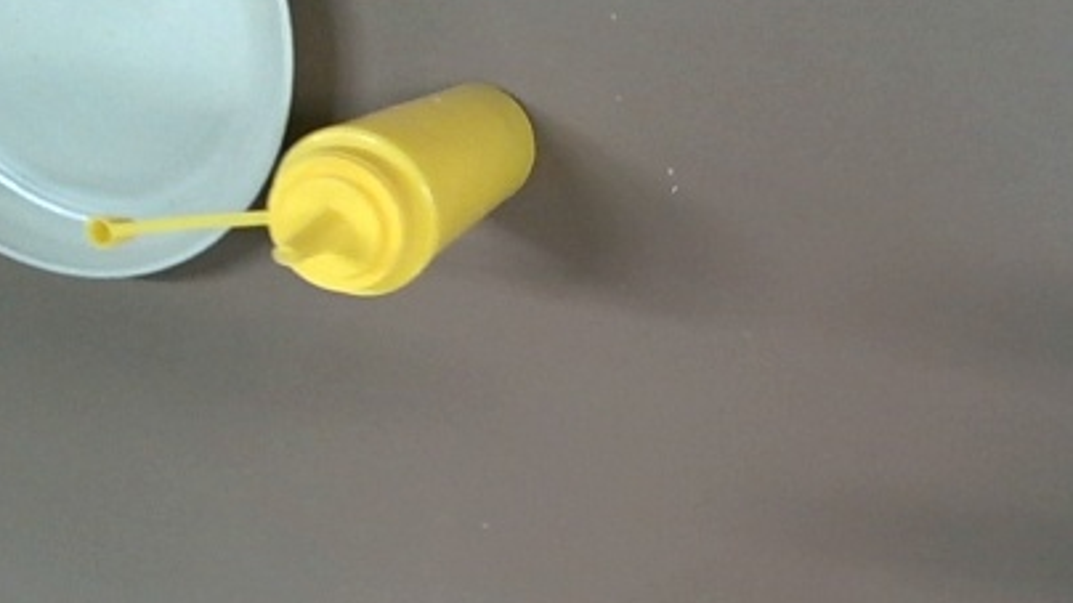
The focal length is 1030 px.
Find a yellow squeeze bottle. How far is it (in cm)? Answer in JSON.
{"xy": [373, 195], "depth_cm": 27.4}
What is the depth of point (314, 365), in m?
0.46
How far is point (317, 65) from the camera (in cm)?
40.6
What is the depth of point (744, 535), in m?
0.47
